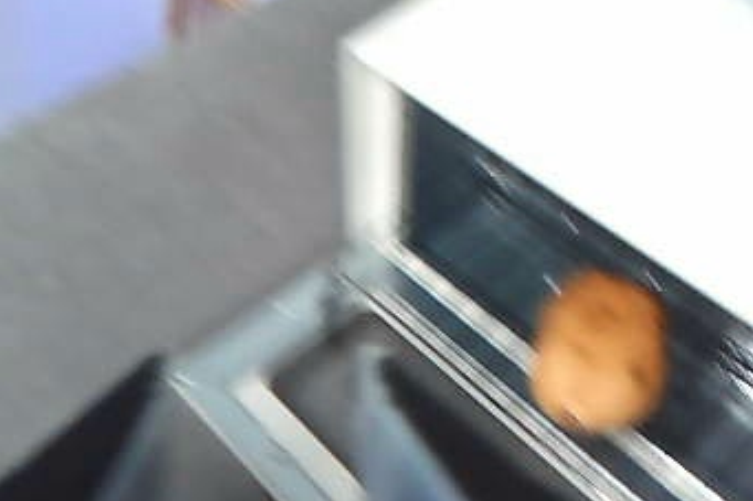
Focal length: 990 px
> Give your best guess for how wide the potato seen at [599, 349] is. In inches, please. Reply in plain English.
Something like 2.4 inches.
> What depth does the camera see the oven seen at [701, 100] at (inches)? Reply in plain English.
Maybe 19.7 inches.
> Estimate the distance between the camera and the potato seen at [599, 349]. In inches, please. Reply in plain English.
Approximately 18.9 inches.
